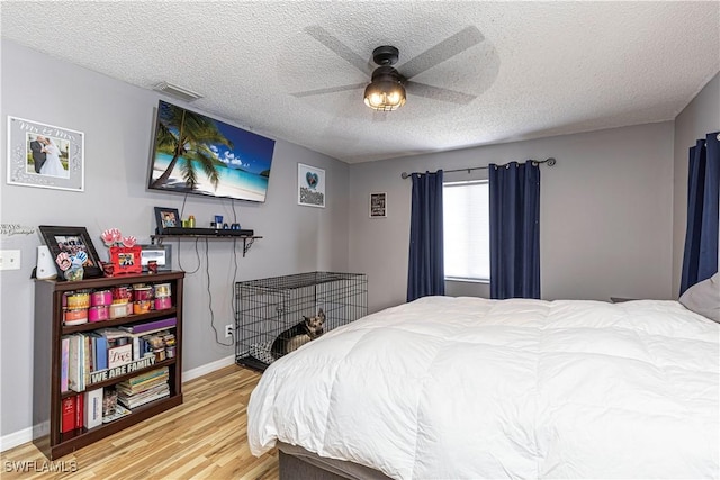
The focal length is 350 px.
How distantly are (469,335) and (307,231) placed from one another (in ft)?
9.71

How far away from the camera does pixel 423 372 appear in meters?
1.29

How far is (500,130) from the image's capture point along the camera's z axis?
3445 millimetres

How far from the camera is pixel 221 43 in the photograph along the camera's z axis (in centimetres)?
196

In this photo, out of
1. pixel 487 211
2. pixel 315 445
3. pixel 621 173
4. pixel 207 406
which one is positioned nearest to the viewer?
pixel 315 445

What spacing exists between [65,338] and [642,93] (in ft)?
13.8

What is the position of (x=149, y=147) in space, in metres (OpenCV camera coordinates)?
(-1.61, -0.70, 2.65)

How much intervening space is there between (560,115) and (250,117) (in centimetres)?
276

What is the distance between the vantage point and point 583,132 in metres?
3.46

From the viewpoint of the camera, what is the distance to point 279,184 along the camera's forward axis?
3836mm

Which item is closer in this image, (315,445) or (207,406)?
(315,445)

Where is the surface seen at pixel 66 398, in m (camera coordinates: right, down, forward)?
(-1.69, 0.92, 2.01)

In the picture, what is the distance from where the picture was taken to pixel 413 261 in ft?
14.1

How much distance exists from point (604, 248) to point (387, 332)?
2941mm

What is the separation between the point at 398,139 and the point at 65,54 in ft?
9.07

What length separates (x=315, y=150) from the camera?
429cm

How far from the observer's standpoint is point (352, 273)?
4789 mm

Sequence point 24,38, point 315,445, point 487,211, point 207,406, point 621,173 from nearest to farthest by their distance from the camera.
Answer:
point 315,445 < point 24,38 < point 207,406 < point 621,173 < point 487,211

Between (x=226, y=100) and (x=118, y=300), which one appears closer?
(x=118, y=300)

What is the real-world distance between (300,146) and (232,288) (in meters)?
1.83

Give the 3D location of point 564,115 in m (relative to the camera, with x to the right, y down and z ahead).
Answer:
(1.78, -1.09, 3.03)

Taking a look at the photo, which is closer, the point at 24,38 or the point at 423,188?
the point at 24,38

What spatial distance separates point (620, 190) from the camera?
10.9ft
